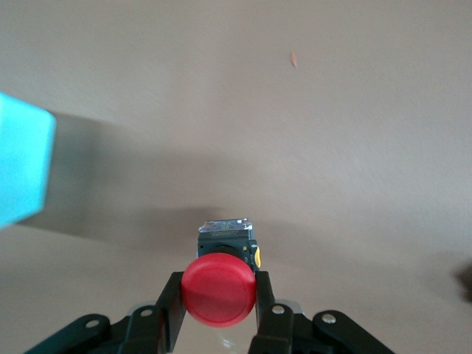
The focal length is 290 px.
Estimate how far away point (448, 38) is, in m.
0.251
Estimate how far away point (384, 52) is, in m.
0.252
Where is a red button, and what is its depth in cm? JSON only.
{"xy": [218, 283], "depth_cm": 13.7}
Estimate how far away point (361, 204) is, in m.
0.264
